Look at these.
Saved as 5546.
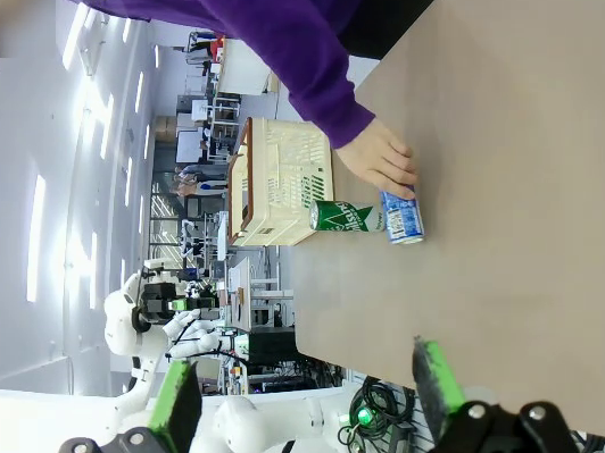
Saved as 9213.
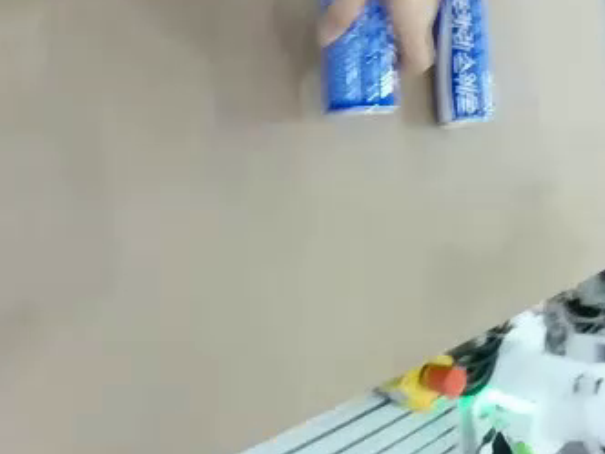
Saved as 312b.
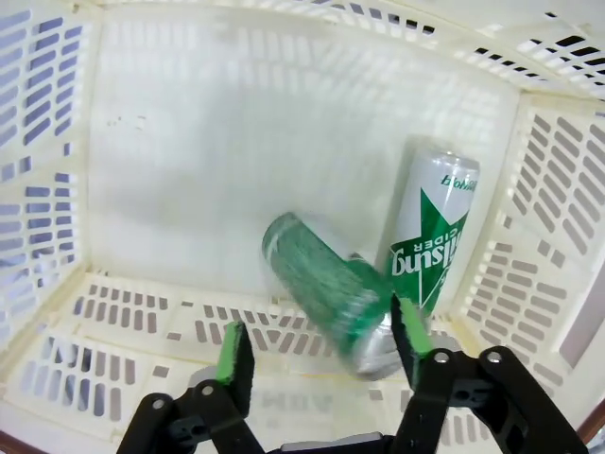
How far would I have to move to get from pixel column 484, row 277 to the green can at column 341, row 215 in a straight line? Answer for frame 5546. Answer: The distance is about 0.286 m.
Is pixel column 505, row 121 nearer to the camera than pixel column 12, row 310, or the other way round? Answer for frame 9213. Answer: That's pixel column 12, row 310.
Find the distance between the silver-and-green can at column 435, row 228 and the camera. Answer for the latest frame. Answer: Estimated at 0.234 m.
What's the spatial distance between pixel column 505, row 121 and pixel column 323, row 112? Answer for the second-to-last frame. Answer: Best guess: 0.263 m.
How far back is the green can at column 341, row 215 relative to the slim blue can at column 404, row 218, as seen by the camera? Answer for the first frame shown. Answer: Just about 0.110 m.
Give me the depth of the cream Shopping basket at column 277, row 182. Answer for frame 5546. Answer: Maybe 0.913 m.
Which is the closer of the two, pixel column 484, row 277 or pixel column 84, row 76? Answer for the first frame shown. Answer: Pretty sure it's pixel column 484, row 277.
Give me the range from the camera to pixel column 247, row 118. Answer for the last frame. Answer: Its depth is about 0.243 m.
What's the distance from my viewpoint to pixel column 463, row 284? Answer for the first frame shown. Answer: Estimated at 0.515 m.
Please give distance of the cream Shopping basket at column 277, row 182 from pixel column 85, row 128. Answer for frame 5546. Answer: ~3.465 m
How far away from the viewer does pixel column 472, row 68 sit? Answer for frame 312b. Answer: The camera is 0.232 m from pixel column 472, row 68.
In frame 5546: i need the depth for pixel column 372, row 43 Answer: Maybe 0.844 m.
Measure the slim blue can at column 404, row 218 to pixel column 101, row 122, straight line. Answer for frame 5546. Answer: That's roughly 4.233 m.
